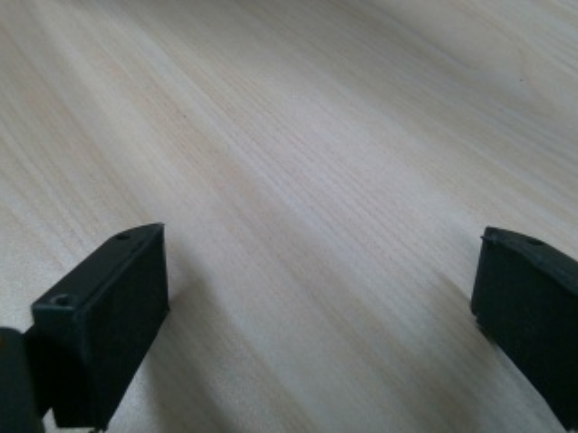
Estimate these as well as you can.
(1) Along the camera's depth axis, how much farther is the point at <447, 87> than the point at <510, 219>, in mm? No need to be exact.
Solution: 26mm
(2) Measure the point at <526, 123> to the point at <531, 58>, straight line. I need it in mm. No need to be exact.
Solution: 35mm
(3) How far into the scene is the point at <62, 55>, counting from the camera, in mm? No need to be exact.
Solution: 148mm
